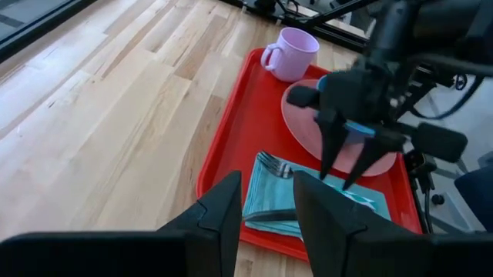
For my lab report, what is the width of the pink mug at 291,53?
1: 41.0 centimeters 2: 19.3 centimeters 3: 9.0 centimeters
3: 9.0 centimeters
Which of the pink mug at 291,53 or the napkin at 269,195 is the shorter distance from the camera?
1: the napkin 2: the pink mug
1: the napkin
